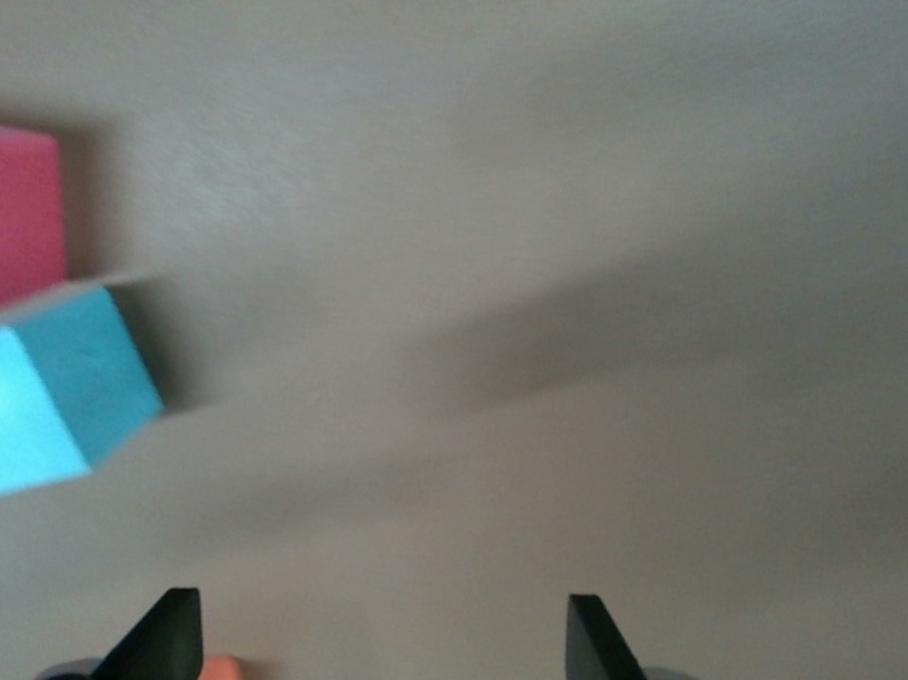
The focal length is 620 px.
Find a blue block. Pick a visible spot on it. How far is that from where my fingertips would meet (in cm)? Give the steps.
Where the fingertips would meet: at (384, 626), depth ≈ 16.4 cm
Blue block: at (21, 404), depth ≈ 22.2 cm
Ahead = object depth - fingertip depth = 22.2 - 16.4 = 5.8 cm
Right of the fingertips ≈ -13.4 cm
Down from the fingertips ≈ -5.8 cm
Total distance = √(ahead² + right² + down²) = √(5.8² + (-13.4)² + (-5.8)²) = 15.7 cm
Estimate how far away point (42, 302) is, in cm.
26.8
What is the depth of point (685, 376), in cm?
25.8
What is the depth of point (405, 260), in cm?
24.8
